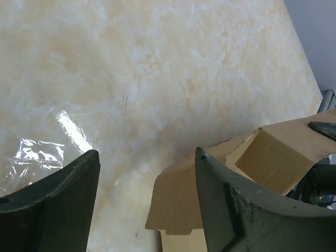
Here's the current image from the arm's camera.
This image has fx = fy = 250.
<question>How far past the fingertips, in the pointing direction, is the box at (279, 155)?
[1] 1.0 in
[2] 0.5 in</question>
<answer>1</answer>
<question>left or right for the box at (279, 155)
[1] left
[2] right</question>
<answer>2</answer>
